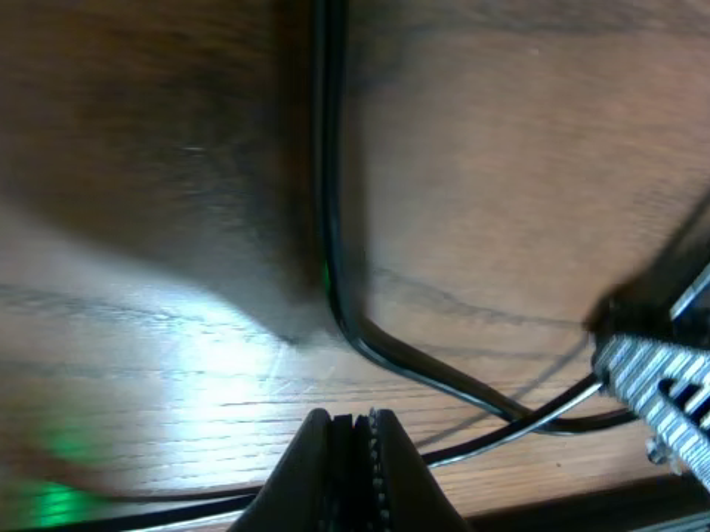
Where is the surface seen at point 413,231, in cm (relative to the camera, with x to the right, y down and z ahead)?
(1.1, -0.6, 9.0)

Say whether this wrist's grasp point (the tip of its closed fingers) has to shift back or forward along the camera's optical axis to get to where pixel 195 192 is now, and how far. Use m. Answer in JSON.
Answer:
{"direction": "back", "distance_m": 0.023}

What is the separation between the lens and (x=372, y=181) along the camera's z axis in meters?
0.08

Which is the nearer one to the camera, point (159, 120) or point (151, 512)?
point (159, 120)

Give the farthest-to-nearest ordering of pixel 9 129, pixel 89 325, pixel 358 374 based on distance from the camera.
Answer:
pixel 358 374 > pixel 89 325 > pixel 9 129

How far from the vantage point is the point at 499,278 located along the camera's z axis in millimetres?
107

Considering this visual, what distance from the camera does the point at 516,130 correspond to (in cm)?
8.1

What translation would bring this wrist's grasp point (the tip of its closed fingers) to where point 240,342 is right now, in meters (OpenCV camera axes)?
(-0.022, -0.019, 0.001)

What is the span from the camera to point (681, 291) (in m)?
0.14

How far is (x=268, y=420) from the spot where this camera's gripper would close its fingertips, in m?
0.03

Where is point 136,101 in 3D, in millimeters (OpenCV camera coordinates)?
(-28, -21, 61)

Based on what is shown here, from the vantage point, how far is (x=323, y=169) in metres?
0.07

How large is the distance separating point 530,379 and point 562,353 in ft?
0.04

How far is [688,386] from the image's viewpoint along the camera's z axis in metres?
0.12

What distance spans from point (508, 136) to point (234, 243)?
5.0 centimetres

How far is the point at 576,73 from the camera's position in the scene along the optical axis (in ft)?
0.25

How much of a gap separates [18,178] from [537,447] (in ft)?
0.60

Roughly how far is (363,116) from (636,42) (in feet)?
0.15

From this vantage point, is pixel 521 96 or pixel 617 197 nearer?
pixel 521 96

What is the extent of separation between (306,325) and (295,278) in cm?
1.4

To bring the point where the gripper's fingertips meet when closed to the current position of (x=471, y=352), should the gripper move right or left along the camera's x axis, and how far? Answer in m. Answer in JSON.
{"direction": "right", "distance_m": 0.031}

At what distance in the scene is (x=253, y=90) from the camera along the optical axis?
0.07m

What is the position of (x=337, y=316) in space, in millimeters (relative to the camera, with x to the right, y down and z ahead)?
(-3, 10, 98)

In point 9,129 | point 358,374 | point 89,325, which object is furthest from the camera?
point 358,374

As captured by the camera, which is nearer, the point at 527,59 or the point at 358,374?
the point at 527,59

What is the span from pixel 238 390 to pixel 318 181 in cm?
5.6

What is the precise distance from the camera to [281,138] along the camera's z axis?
0.230 feet
